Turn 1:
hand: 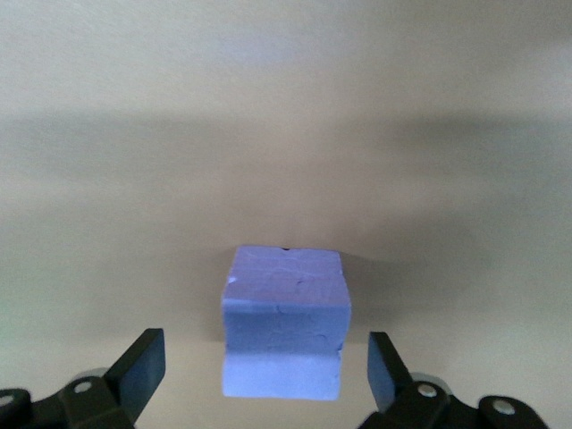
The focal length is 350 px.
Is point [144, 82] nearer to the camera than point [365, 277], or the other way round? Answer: point [144, 82]
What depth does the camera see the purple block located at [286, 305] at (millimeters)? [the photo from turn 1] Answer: 155
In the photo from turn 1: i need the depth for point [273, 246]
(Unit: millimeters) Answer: 207
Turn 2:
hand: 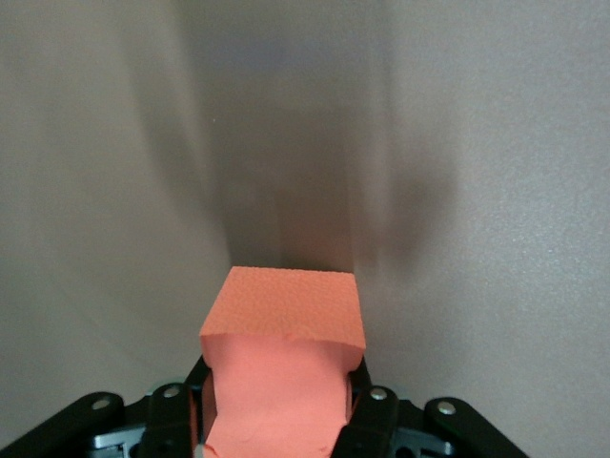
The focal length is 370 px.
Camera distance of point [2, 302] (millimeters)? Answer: 279
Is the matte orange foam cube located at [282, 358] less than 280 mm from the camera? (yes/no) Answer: Yes.
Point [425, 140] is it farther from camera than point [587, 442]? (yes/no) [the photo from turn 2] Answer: No.
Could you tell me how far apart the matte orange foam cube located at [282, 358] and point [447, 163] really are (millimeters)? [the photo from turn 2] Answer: 98
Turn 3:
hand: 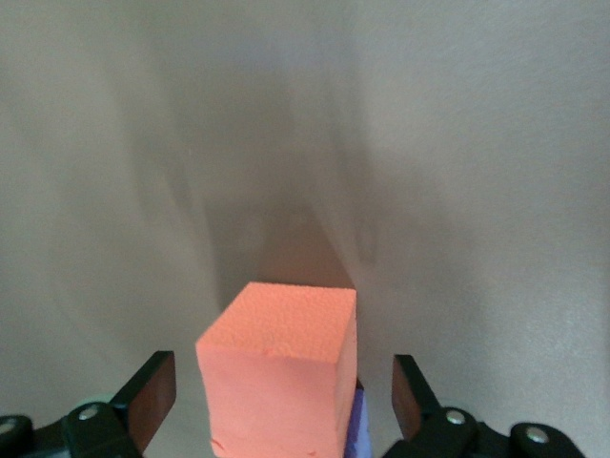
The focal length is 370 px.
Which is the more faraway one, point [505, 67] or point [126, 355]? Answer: point [126, 355]
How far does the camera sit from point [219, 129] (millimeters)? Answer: 181
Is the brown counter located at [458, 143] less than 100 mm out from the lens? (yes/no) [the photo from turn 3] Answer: No.
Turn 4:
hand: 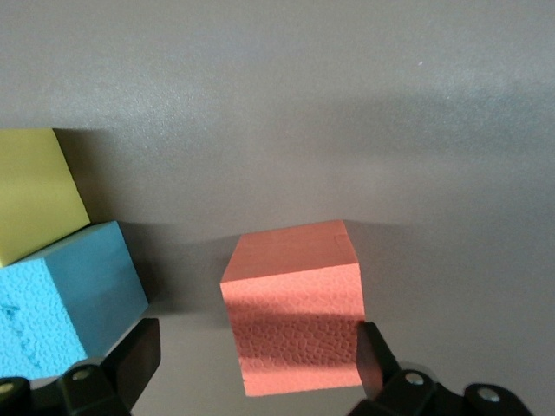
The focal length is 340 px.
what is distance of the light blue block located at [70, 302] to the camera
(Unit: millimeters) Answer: 156
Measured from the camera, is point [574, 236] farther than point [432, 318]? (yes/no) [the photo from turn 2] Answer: No.
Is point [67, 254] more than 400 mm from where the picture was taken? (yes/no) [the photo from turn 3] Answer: No.
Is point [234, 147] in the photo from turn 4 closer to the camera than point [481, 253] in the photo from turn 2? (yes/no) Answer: No.
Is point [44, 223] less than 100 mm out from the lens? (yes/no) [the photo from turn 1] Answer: No.
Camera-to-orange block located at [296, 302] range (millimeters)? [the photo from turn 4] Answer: 142
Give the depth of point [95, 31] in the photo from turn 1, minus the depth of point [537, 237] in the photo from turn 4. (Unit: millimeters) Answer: -30
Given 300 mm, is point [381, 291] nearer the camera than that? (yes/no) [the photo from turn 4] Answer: Yes.
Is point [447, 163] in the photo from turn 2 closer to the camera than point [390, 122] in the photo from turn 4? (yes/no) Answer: Yes.
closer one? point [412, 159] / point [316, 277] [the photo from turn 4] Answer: point [316, 277]
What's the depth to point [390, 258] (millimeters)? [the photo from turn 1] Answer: 210
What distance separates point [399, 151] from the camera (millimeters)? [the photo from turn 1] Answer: 183
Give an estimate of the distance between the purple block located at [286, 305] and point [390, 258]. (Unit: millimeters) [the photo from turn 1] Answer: 85
